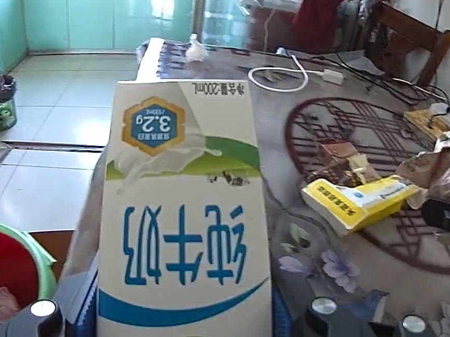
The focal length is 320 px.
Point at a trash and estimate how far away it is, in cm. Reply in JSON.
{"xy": [4, 306], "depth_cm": 43.1}
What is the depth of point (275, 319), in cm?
8.2
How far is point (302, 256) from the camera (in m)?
0.29
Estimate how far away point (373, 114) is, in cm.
56.1
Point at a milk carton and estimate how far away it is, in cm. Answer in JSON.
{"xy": [182, 251], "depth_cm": 9.0}
